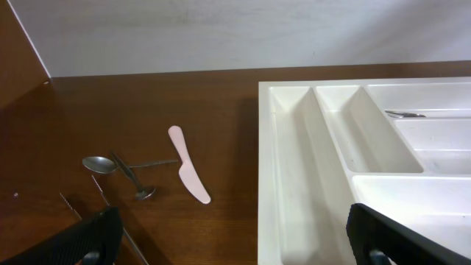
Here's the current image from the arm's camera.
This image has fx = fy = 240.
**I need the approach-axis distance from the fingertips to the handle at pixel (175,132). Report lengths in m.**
0.291 metres

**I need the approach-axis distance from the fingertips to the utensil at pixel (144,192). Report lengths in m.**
0.168 metres

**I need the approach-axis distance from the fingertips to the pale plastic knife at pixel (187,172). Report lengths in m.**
0.199 metres

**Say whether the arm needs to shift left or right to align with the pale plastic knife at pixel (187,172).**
left

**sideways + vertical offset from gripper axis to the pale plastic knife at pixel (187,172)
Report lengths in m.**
left by 0.068 metres, then down by 0.120 metres

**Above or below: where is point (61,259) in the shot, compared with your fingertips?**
below

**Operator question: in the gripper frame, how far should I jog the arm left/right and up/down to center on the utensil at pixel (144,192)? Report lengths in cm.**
left by 11.7 centimetres, then down by 12.9 centimetres

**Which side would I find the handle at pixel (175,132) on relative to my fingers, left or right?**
left

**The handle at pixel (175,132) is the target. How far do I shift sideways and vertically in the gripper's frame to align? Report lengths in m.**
left by 0.103 metres, then down by 0.105 metres

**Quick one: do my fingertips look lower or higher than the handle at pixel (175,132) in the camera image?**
lower

